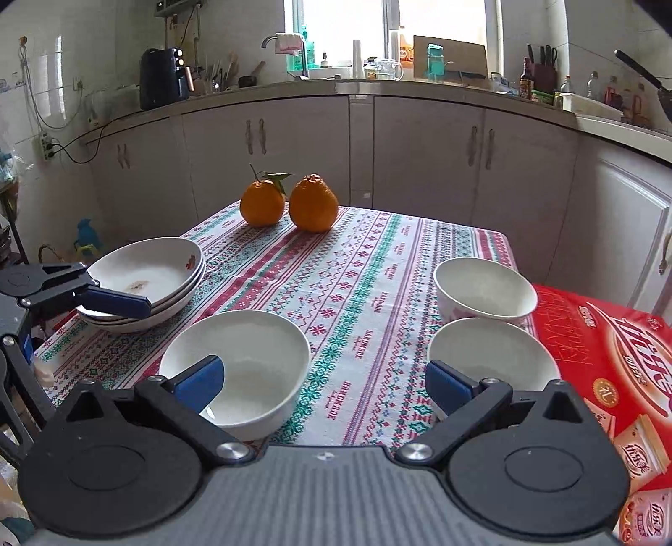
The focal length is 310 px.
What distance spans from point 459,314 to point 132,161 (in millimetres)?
1706

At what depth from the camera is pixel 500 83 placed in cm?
103.5

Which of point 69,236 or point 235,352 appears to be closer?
point 235,352

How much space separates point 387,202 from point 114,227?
5.441ft

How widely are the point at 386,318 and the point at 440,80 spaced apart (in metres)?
1.225

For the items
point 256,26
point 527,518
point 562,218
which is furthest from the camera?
point 256,26

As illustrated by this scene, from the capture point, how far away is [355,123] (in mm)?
991

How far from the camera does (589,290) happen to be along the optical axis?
0.814 metres

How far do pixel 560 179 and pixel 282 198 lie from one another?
3.285 ft

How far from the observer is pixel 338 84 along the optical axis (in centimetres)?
90.4

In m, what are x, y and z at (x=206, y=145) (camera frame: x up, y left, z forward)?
(0.622, 0.516, 1.188)

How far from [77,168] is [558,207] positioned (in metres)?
2.417

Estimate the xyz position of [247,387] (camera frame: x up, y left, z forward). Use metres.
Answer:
(-0.081, 0.063, 0.242)

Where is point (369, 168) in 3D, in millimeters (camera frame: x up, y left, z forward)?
(436, -161, 1072)

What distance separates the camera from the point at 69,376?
24.7cm

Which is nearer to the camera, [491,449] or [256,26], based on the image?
[491,449]

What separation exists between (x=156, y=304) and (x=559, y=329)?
0.464m

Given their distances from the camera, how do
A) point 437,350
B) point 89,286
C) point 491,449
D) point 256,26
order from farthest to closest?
1. point 256,26
2. point 437,350
3. point 89,286
4. point 491,449

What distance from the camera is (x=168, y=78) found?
1081mm

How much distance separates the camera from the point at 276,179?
1.639 ft

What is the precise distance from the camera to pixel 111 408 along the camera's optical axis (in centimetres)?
6.8

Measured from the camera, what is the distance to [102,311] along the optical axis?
179 millimetres

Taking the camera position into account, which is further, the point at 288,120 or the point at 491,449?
the point at 288,120
